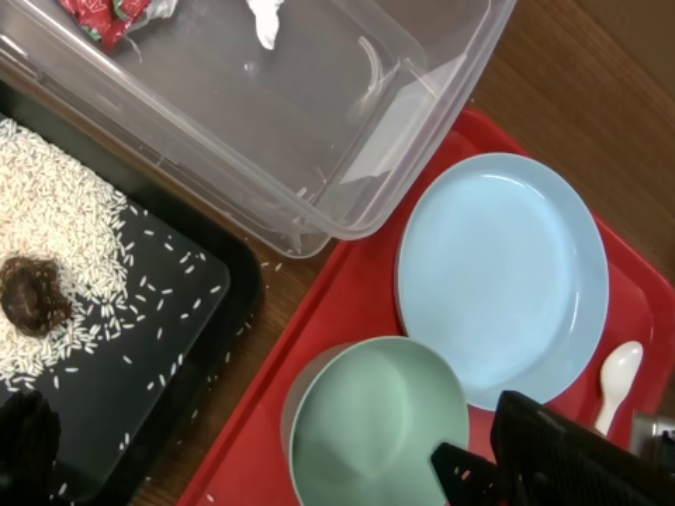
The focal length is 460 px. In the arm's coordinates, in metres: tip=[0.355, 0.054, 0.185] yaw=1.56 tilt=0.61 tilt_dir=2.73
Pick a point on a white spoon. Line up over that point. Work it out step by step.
White spoon: at (622, 363)
Where the gripper would land: (189, 336)
Error right in the picture ≈ 0.344 m
Error up in the picture ≈ -0.024 m
Picture right, in the arm's axes = (cos(yaw), sin(yaw)) = (cos(1.56), sin(1.56)) = (0.011, 1.000)
Picture up, in the arm's axes = (-sin(yaw), cos(yaw)) = (-1.000, 0.011)
Move = error right · picture right + error up · picture up = 0.344 · (0.011, 1.000) + (-0.024) · (-1.000, 0.011) = (0.028, 0.344) m
Goal = tip + move = (0.355, 0.054) + (0.028, 0.344) = (0.383, 0.398) m
Distance to move = √(0.028² + 0.344²) = 0.345 m
Lined up to begin with (within 0.02 m)? 0.345 ≥ 0.02, so no
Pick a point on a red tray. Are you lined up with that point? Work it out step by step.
Red tray: at (241, 477)
Where the gripper would land: (189, 336)
Error right in the picture ≈ 0.035 m
Error up in the picture ≈ -0.088 m
Picture right, in the arm's axes = (cos(yaw), sin(yaw)) = (cos(1.56), sin(1.56)) = (0.011, 1.000)
Picture up, in the arm's axes = (-sin(yaw), cos(yaw)) = (-1.000, 0.011)
Move = error right · picture right + error up · picture up = 0.035 · (0.011, 1.000) + (-0.088) · (-1.000, 0.011) = (0.088, 0.034) m
Goal = tip + move = (0.355, 0.054) + (0.088, 0.034) = (0.443, 0.088) m
Distance to move = √(0.088² + 0.034²) = 0.094 m
Lined up (within 0.02 m)? 0.094 ≥ 0.02, so no
